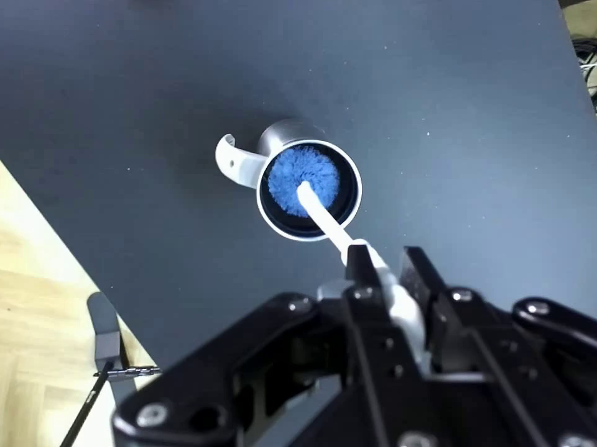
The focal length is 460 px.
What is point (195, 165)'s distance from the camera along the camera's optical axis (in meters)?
0.581

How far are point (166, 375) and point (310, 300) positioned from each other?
0.044 m

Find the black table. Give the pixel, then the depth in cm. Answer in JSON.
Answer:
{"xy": [464, 156], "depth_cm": 60.1}

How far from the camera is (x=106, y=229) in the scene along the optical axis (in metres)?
0.599

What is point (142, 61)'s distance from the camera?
1.781ft

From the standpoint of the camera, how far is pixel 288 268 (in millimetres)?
629

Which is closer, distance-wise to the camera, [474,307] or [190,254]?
[474,307]

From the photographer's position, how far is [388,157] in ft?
1.949

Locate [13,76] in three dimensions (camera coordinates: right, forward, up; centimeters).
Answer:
(-33.3, 54.0, 17.2)

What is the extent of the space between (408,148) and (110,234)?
405 millimetres

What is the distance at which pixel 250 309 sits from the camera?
643 millimetres

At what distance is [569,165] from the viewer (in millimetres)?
615

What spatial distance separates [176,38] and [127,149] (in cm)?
14.8

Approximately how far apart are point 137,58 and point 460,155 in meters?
0.421

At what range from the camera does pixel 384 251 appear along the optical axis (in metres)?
0.632

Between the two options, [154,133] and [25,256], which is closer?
[154,133]

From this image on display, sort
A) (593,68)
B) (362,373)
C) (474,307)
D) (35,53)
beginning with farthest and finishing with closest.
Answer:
(593,68) > (35,53) > (474,307) > (362,373)

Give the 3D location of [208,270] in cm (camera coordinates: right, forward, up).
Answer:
(-12.3, 62.3, -6.5)
